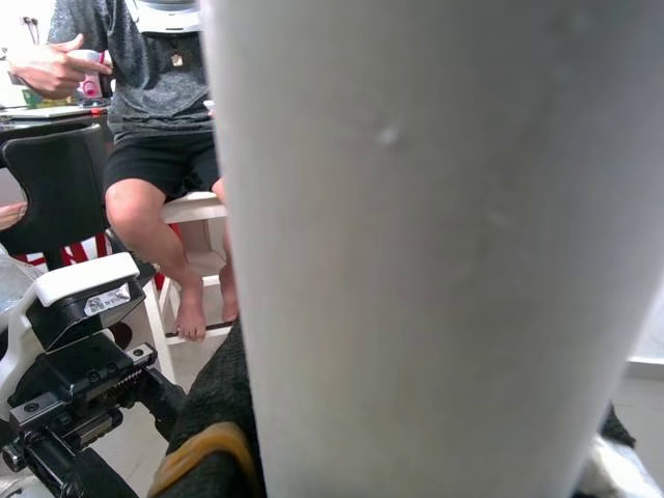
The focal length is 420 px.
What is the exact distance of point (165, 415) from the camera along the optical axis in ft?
0.705

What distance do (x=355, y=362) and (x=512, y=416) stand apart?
24 mm

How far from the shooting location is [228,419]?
2.57 inches

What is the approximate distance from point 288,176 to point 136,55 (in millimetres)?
1120

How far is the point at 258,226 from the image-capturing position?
0.059 m

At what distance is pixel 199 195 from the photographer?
37.12 inches

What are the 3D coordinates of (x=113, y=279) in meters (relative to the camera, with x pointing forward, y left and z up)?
(0.196, 0.104, -0.016)

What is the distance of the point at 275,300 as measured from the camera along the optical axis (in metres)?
0.062

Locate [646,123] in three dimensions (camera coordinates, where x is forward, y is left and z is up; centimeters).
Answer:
(5.0, -3.7, 1.4)

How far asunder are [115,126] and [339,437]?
1.096m

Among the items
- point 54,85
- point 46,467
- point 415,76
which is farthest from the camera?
point 54,85

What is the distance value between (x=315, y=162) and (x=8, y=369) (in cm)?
21.2

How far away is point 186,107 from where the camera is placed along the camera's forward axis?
991mm

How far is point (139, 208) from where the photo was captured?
0.888 metres

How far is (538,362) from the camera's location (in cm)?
5.8

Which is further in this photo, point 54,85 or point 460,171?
point 54,85

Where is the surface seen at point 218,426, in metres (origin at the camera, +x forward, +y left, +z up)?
(0.063, 0.018, -0.028)

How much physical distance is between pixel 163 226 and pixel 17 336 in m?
0.766

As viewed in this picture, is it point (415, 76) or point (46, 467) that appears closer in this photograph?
point (415, 76)

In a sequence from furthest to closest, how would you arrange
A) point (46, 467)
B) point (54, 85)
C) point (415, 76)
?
point (54, 85) → point (46, 467) → point (415, 76)

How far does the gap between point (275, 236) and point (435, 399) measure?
0.033 metres

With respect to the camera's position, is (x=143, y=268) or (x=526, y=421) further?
(x=143, y=268)

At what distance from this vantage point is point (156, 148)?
37.78 inches
